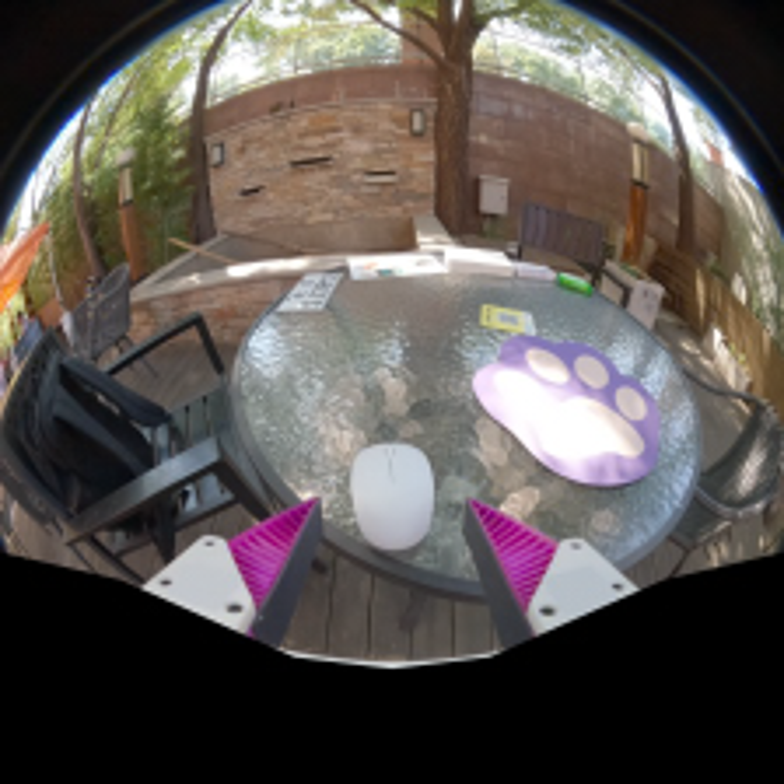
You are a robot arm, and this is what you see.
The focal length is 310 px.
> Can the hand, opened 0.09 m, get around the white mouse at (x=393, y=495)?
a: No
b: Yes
b
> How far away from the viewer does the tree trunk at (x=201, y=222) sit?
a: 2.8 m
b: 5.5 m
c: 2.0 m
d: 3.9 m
a
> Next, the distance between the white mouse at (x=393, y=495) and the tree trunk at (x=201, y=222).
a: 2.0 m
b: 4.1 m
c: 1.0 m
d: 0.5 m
b
